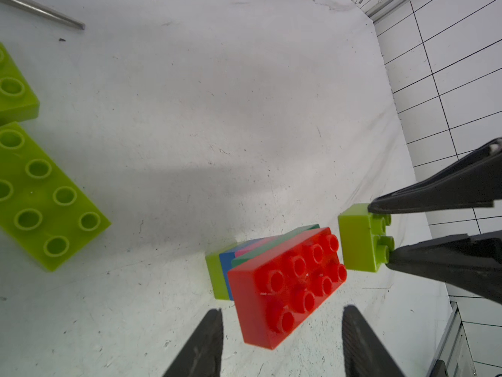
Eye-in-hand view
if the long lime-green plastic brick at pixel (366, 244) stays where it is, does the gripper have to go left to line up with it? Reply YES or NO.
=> NO
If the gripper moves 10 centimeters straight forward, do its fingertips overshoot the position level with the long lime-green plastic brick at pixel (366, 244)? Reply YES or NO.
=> YES
